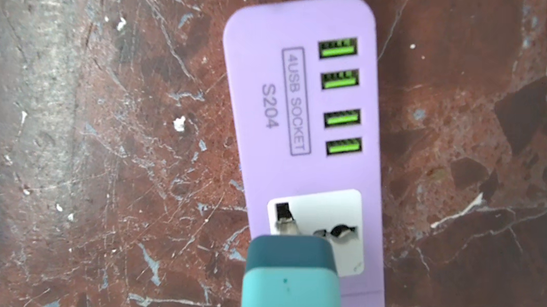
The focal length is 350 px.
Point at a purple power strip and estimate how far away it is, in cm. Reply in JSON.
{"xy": [274, 36], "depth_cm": 10.8}
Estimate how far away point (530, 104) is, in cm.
15.1
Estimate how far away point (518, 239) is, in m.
0.169
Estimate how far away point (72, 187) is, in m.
0.152
